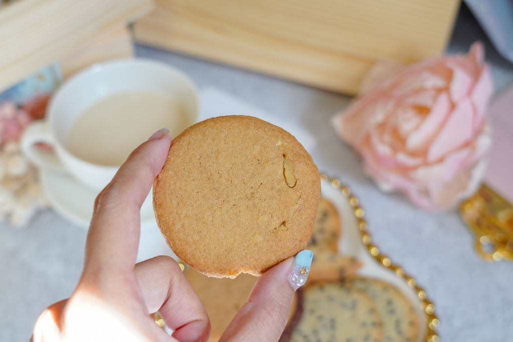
- Is the gap between the camera and the round cookie at (236,195) smaller than 20 cm? Reply YES or NO.
- NO
- Using depth, how far is the white saucer at (82,211) from the white ceramic cup at (92,94)? Tell me briefly.
- About 7.3 cm apart.
- Point (212,95) vs the white ceramic cup: is the first one farther from the camera? Reply YES or NO.
- YES
